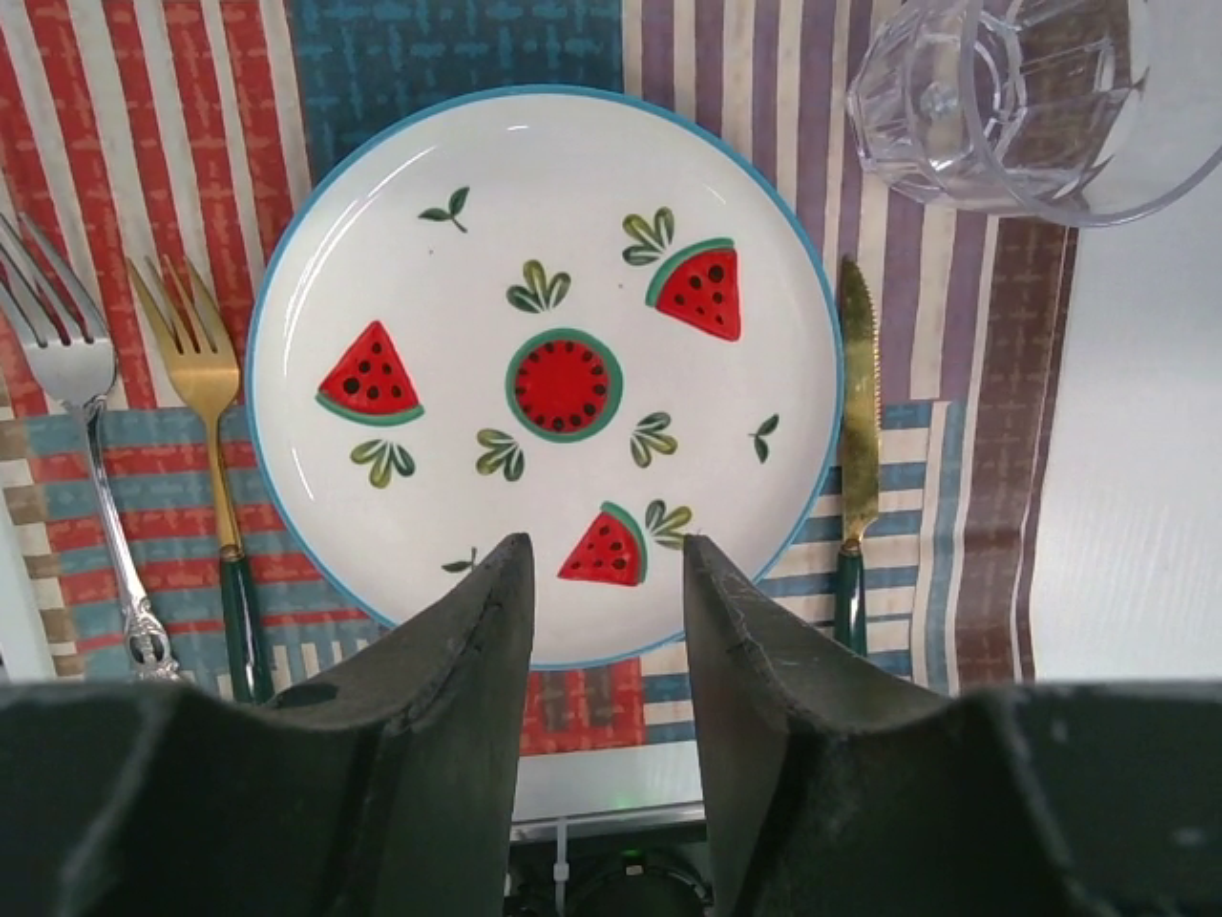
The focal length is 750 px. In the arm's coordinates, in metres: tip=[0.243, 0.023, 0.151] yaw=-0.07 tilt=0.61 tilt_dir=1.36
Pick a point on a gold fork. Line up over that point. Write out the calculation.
Gold fork: at (201, 362)
Going straight down, the gripper lands at: (573, 414)
Offset right in the image ~ -0.128 m
Offset up in the image ~ 0.022 m
Image right, in the arm's axes = (cos(yaw), sin(yaw)) = (cos(-0.07), sin(-0.07)) = (0.998, -0.070)
Image up, in the arm's axes = (-sin(yaw), cos(yaw)) = (0.070, 0.998)
Move = offset right * image right + offset up * image up = -0.128 * (0.998, -0.070) + 0.022 * (0.070, 0.998) = (-0.126, 0.031) m
New position = tip + move = (0.243, 0.023) + (-0.126, 0.031) = (0.117, 0.054) m
Distance to move = sqrt((-0.126)**2 + 0.031**2) = 0.130 m
Lined up to begin with (within 0.02 m)? 0.130 >= 0.02, so no
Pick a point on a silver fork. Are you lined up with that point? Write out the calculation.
Silver fork: at (69, 362)
Going straight down, the gripper lands at: (573, 414)
Offset right in the image ~ -0.171 m
Offset up in the image ~ 0.023 m
Image right, in the arm's axes = (cos(yaw), sin(yaw)) = (cos(-0.07), sin(-0.07)) = (0.998, -0.070)
Image up, in the arm's axes = (-sin(yaw), cos(yaw)) = (0.070, 0.998)
Move = offset right * image right + offset up * image up = -0.171 * (0.998, -0.070) + 0.023 * (0.070, 0.998) = (-0.169, 0.035) m
New position = tip + move = (0.243, 0.023) + (-0.169, 0.035) = (0.074, 0.058) m
Distance to move = sqrt((-0.169)**2 + 0.035**2) = 0.173 m
Lined up (within 0.02 m)? 0.173 >= 0.02, so no
